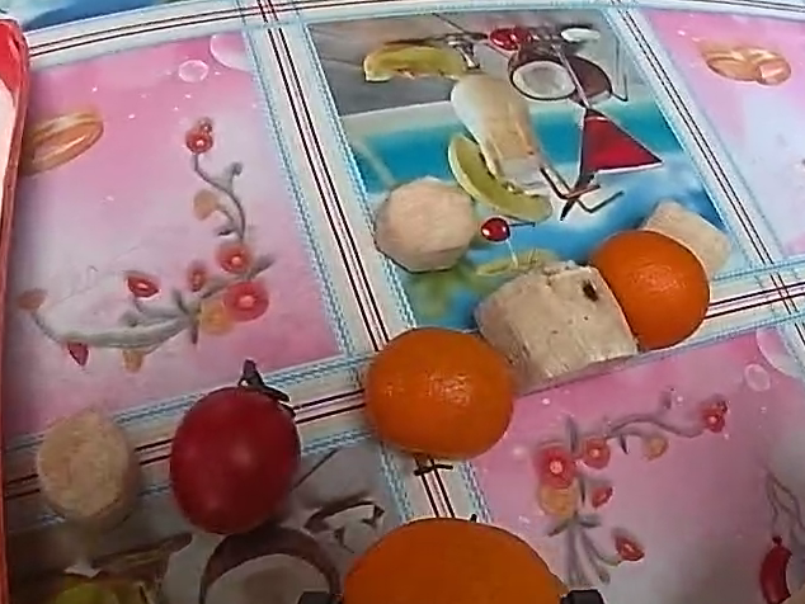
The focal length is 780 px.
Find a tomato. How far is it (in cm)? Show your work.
Position in the image: (235, 446)
Endpoints: (177, 502), (291, 416)
Apparent size = √((291 − 177)² + (502 − 416)²) = 143 px
Actual size ≈ 3.2 cm
Depth = focal length × actual size / apparent size = 780 × 3.2 / 143 = 17.5 cm
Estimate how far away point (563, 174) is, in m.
0.251
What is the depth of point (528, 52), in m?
0.269
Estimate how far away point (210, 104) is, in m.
0.226
